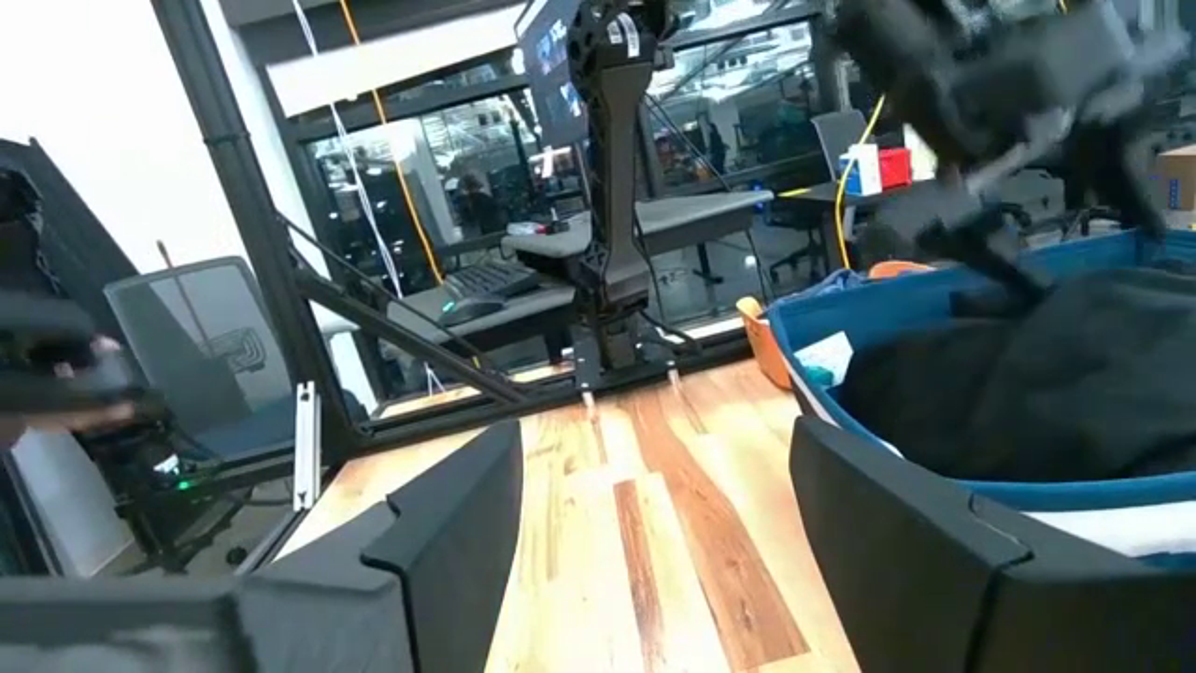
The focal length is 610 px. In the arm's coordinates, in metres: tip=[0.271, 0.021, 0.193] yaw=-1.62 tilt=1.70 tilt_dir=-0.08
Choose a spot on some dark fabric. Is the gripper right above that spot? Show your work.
Dark fabric: pixel (1043, 395)
Where the gripper would land: below the picture
Offset right in the picture ≈ 0.179 m
Offset up in the picture ≈ 0.172 m
Picture right, in the arm's axes = (cos(yaw), sin(yaw)) = (cos(-1.62), sin(-1.62)) = (-0.049, -0.999)
Picture up, in the arm's axes = (-sin(yaw), cos(yaw)) = (0.999, -0.049)
Move = offset right × picture right + offset up × picture up = 0.179 × (-0.049, -0.999) + 0.172 × (0.999, -0.049) = (0.163, -0.187) m
New position = tip + move = (0.271, 0.021) + (0.163, -0.187) = (0.434, -0.166) m
Length of the move = √(0.163² + (-0.187)²) = 0.248 m
Lined up (within 0.02 m)? 0.248 ≥ 0.02, so no
